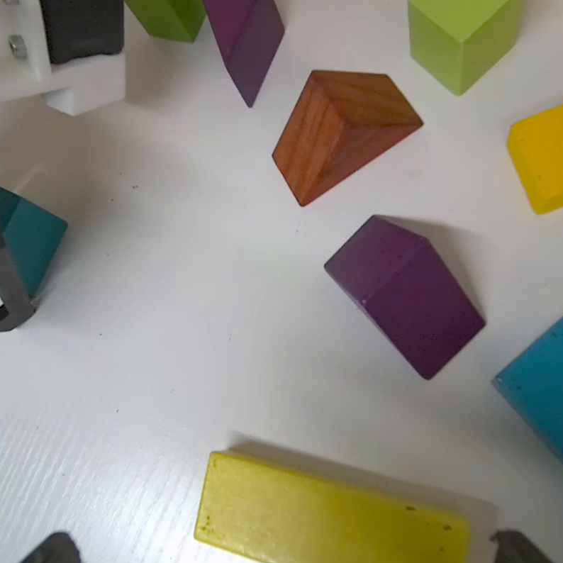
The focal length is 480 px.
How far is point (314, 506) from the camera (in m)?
0.159
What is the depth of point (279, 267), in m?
0.199
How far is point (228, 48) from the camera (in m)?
0.199
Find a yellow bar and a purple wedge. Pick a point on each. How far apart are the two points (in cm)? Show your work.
Yellow bar: at (332, 542), depth ≈ 15.5 cm
Purple wedge: at (405, 295), depth ≈ 15.7 cm
Difference across the image ≈ 7.9 cm
Depth difference = 15.7 − 15.5 = 0.2 cm
Total distance = √(difference across the image² + depth difference²) = √(7.9² + 0.2²) = 7.9 cm
